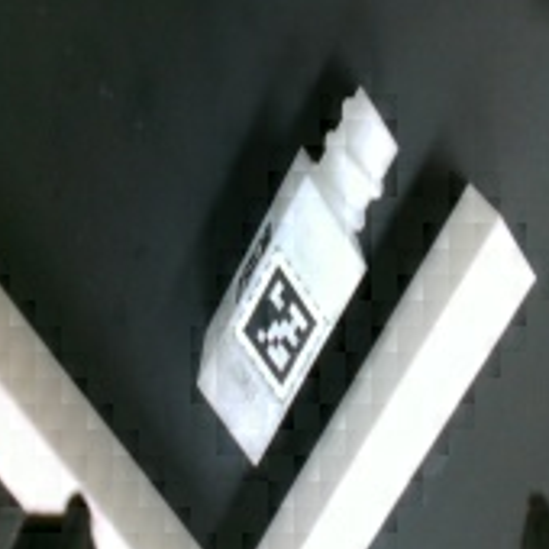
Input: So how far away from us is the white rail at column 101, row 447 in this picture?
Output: 8.6in
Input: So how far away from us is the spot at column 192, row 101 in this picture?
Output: 8.0in
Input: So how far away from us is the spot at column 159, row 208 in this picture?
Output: 8.3in
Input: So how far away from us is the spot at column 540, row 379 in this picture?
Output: 9.0in
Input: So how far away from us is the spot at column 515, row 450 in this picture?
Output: 9.3in
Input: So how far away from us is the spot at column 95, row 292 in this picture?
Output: 8.6in
